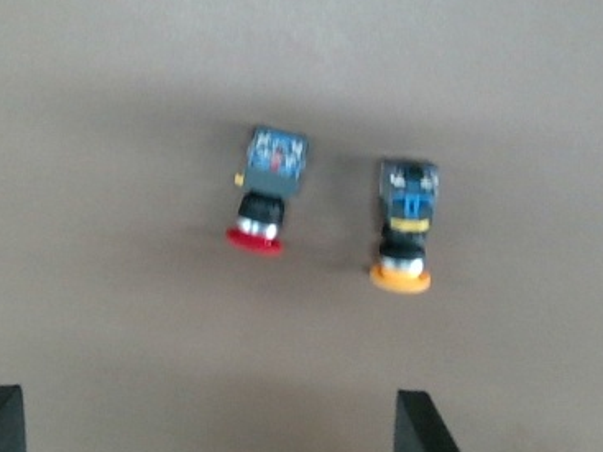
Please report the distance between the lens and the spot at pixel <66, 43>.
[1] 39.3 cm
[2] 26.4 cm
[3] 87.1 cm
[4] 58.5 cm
1
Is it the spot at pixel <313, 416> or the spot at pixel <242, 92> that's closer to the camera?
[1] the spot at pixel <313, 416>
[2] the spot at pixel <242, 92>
2
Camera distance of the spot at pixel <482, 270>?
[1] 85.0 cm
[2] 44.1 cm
2
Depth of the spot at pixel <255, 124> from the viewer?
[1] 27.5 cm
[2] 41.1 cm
2
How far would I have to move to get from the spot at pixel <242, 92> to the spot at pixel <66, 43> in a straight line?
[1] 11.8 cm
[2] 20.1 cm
1
